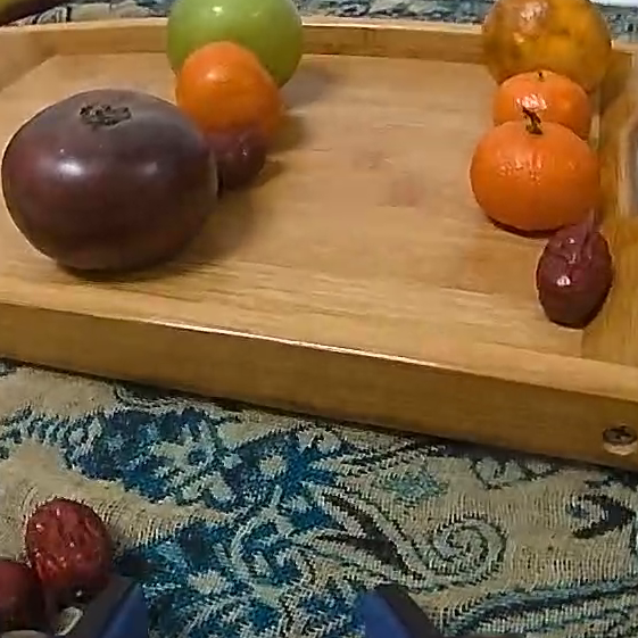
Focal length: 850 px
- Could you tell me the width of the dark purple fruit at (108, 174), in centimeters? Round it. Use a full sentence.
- The span of the dark purple fruit at (108, 174) from edge to edge is 6 cm.
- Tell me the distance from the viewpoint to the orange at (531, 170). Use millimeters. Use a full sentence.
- Measured from the camera, the orange at (531, 170) is 240 mm away.
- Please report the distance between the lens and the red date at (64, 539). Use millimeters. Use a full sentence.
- In camera coordinates, the red date at (64, 539) has a depth of 183 mm.
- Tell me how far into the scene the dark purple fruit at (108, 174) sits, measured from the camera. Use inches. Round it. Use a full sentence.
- Seen from the camera, the dark purple fruit at (108, 174) lies at a depth of 9 in.
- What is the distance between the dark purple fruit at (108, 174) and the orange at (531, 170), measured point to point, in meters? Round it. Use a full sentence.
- Measured in 3D, the distance from the dark purple fruit at (108, 174) to the orange at (531, 170) is 0.13 m.
